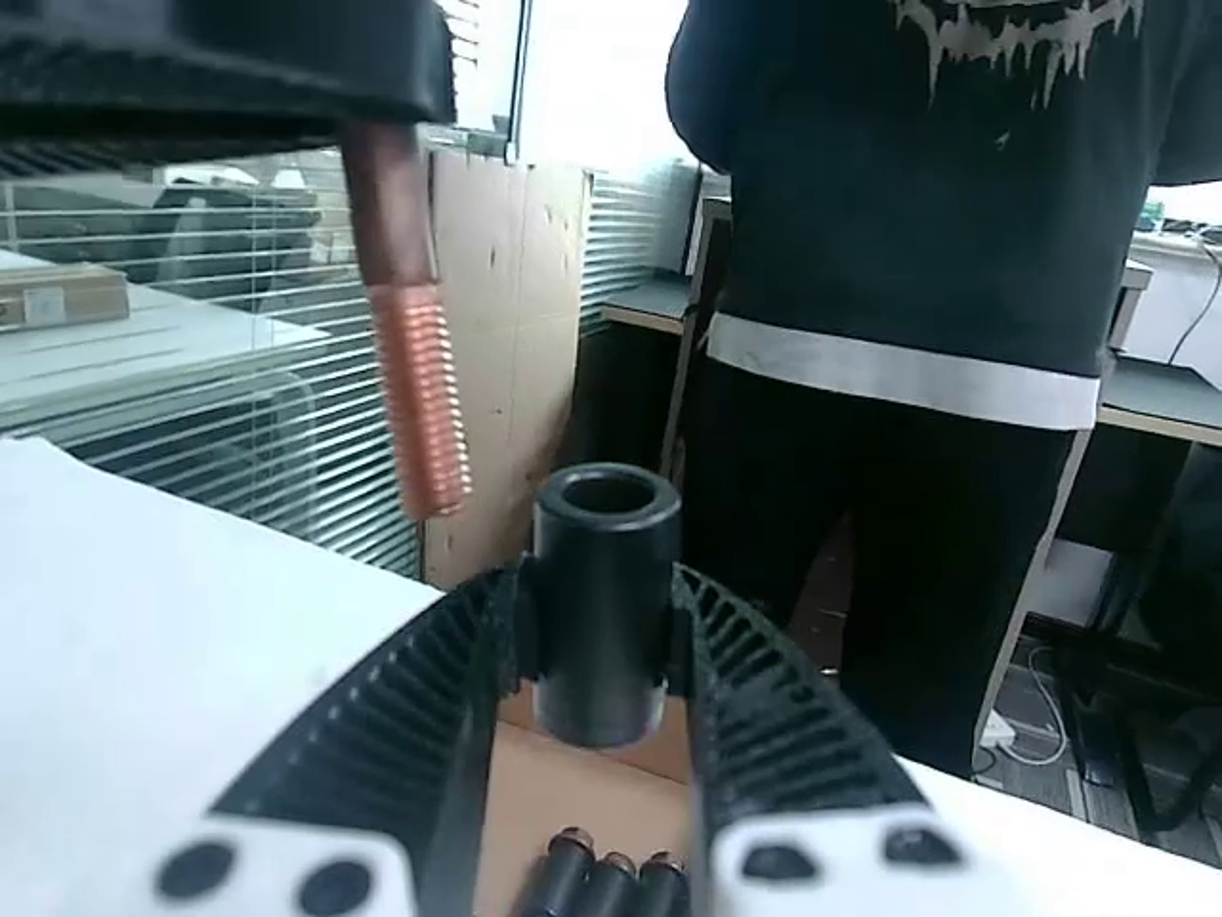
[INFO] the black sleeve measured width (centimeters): 2.2
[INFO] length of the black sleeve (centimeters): 4.6
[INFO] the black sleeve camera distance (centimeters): 12.8
